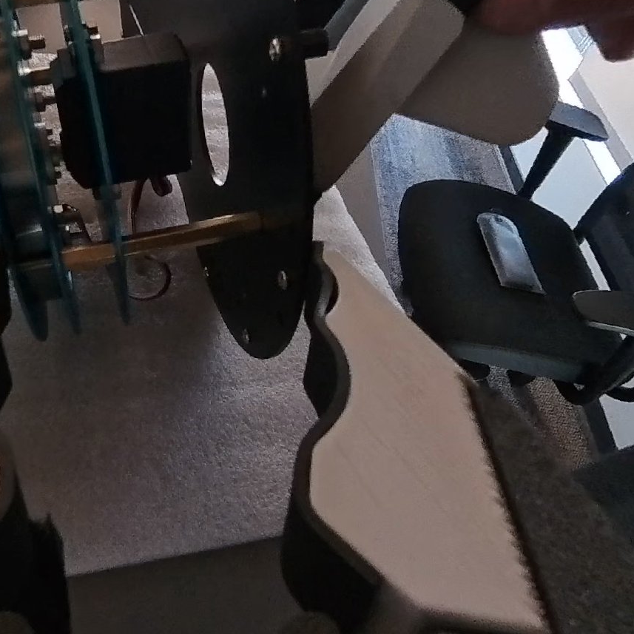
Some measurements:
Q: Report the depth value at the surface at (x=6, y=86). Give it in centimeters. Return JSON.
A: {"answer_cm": 12.2}
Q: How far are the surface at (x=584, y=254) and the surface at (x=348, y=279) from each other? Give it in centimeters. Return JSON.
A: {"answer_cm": 162.1}
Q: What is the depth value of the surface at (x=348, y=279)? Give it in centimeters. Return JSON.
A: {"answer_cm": 12.3}
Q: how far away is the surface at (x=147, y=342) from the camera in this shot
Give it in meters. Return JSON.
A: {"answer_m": 0.228}
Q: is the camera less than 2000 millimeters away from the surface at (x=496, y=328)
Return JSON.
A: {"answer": true}
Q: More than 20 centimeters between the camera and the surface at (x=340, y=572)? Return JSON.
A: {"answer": false}
